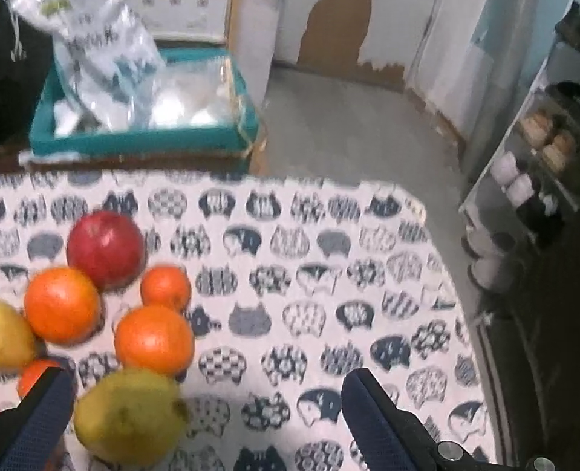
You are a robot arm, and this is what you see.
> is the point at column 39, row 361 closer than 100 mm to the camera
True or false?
false
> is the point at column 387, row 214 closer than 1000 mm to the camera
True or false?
true
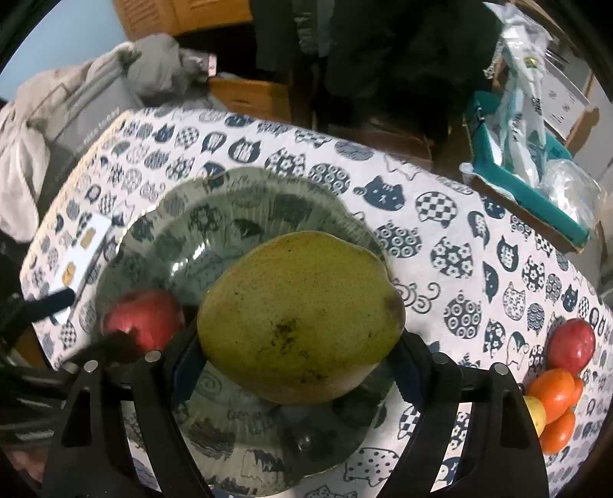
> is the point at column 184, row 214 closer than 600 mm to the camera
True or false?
true
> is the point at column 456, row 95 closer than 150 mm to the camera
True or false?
false
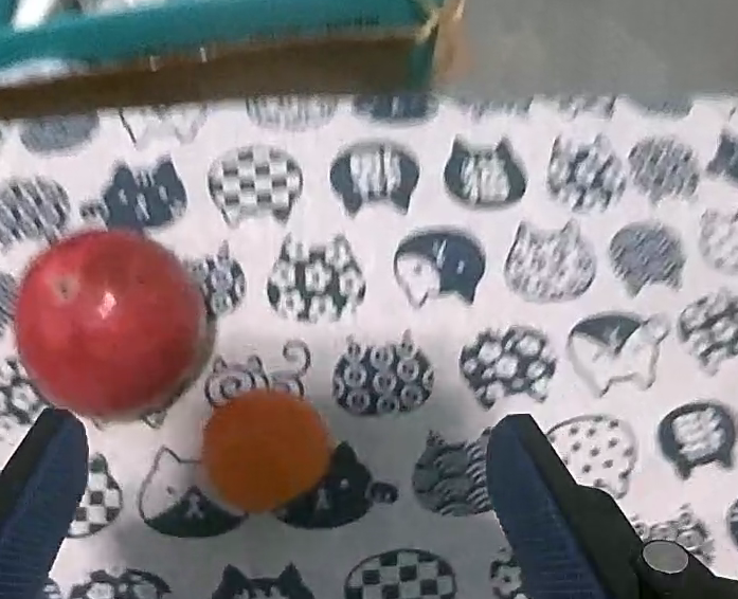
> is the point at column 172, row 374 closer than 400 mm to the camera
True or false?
true
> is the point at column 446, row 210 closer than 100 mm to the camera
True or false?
false
